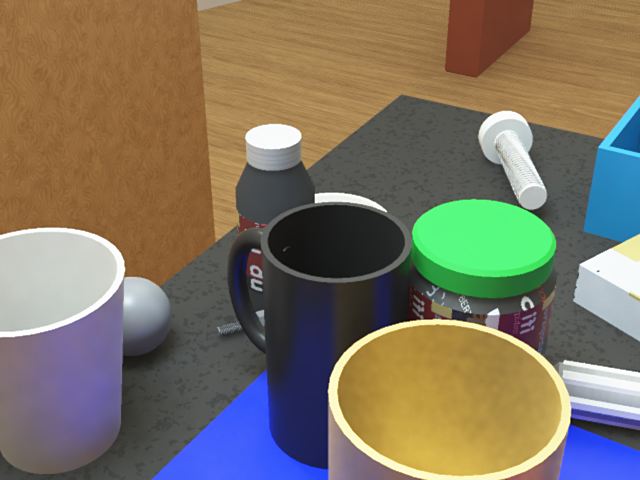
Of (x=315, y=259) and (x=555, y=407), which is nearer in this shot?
(x=555, y=407)

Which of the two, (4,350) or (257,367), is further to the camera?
(257,367)

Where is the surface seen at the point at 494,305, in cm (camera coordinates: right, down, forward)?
(7.5, 2.8, 39.3)

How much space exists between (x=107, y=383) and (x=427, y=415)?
14.6 cm

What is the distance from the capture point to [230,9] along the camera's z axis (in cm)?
337.7

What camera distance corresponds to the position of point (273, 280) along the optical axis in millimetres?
385

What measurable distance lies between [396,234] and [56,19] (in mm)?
439

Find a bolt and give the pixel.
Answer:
(510, 149)

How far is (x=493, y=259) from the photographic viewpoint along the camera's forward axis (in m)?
0.392

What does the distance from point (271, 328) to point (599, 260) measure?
0.223 metres

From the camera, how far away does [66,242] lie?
43.5 centimetres

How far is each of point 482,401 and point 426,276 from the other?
61 mm

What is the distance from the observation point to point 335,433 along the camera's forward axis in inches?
12.52

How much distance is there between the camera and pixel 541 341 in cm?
41.6

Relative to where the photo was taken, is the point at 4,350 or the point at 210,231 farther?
the point at 210,231

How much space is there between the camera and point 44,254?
1.439 ft

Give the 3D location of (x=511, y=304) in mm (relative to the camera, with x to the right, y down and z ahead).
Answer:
(83, 28, 394)

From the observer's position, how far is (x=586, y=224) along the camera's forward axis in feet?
1.974
